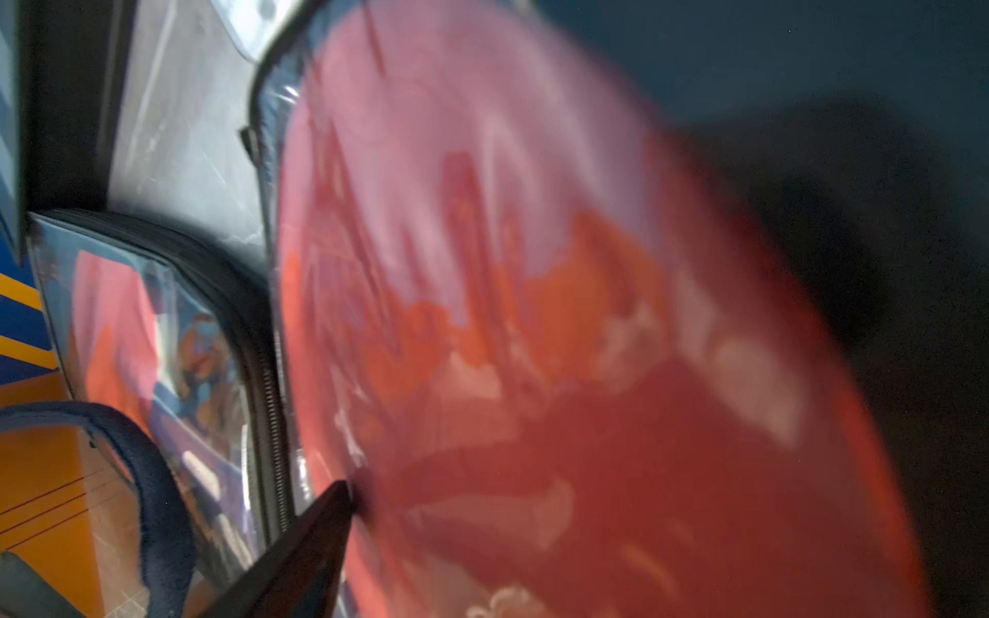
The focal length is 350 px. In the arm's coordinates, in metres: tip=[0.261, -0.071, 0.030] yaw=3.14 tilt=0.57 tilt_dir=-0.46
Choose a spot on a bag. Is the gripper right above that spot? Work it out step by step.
Bag: pixel (159, 320)
Where the gripper would land: (527, 443)
Offset right in the picture ≈ -0.192 m
Offset up in the picture ≈ 0.022 m
Picture right, in the arm's axes = (cos(yaw), sin(yaw)) = (cos(3.14), sin(3.14)) = (-1.000, 0.002)
Picture up, in the arm's axes = (-sin(yaw), cos(yaw)) = (-0.002, -1.000)
Move = offset right · picture right + offset up · picture up = -0.192 · (-1.000, 0.002) + 0.022 · (-0.002, -1.000) = (0.192, -0.022) m
New position = tip + move = (0.261, -0.071) + (0.192, -0.022) = (0.453, -0.093) m
Distance to move = √(0.192² + (-0.022)²) = 0.193 m
Lined up (within 0.02 m)? 0.193 ≥ 0.02, so no
